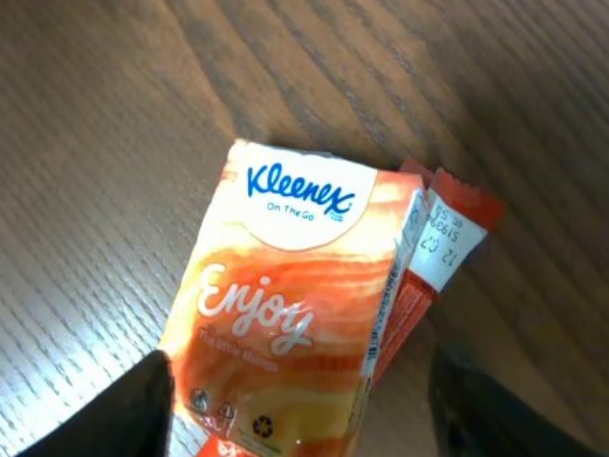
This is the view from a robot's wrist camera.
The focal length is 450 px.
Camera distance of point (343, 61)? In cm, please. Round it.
Looks like 15 cm.
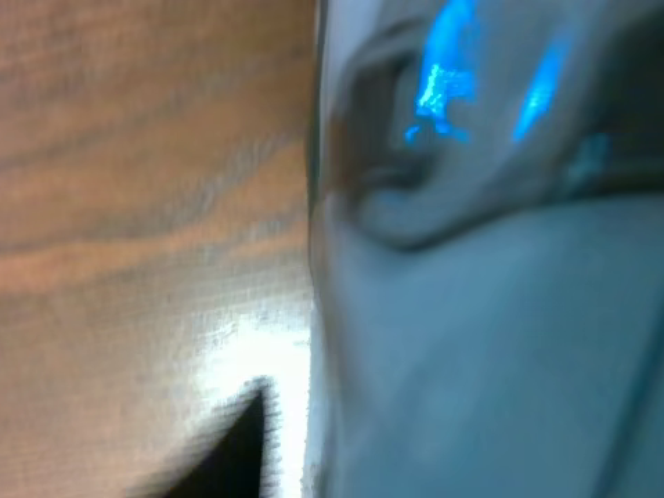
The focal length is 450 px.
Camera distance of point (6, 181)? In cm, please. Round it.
Looks like 16 cm.
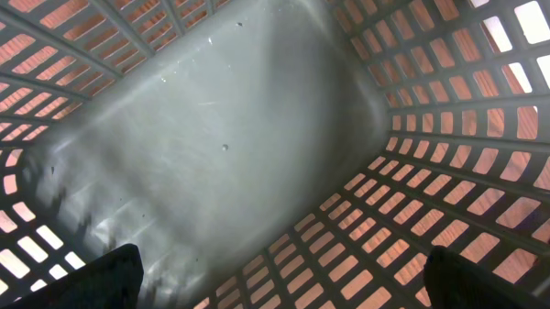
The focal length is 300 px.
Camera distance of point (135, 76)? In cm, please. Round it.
Looks like 31 cm.
